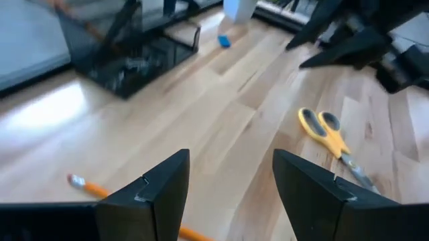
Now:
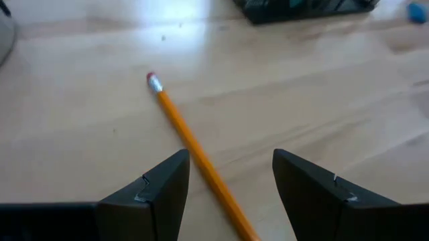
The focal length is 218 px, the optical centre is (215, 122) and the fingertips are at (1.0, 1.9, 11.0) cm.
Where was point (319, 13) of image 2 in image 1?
[166, 70]
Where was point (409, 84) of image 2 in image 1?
[235, 91]
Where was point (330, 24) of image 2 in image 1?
[176, 73]
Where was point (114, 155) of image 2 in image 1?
out of view
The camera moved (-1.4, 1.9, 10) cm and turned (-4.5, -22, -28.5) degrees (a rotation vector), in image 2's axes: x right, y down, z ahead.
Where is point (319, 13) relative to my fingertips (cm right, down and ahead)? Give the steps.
Same point in image 1: (166, 70)
Lens distortion: small
Corrected for the turn = (166, 70) rotated by (4.5, 22, 28.5) degrees = (284, 54)
Disparity in y = 54 - 13 = 41 px
Pixels from centre = 54 - 122 = -68 px
Depth = (focal length · move down - pixels from centre · move ahead) / disparity = (218 · 1.9 - (-68) · 10) / 41 = (414.2 - (-680)) / 41 = 1094.2 / 41 = 26.7 cm
Right of the camera = (x - centre x) · depth / focal length = (319 - 215) · 26.7 / 218 = 12.7 cm
Down from the camera = (y - centre y) · depth / focal length = (13 - 122) · 26.7 / 218 = -13.3 cm
Offset = (right, down, depth) - fingertips = (12.7, -13.3, 26.7) - (1.0, 1.9, 11.0) = (11.7, -15.2, 15.7) cm
If I closed now, would that point be between the fingertips? no
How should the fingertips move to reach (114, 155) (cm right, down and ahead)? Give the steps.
Same point in image 1: out of view, so can't triangulate
Depth ≈ 13.7 cm
Right of the camera = (x - centre x) · depth / focal length = (114 - 215) · 13.7 / 218 = -6.3 cm
Down from the camera = (y - centre y) · depth / focal length = (155 - 122) · 13.7 / 218 = 2.1 cm
Offset = (right, down, depth) - fingertips = (-6.3, 2.1, 13.7) - (1.0, 1.9, 11.0) = (-7.3, 0.2, 2.7) cm
If I closed now, would that point be between the fingertips? no
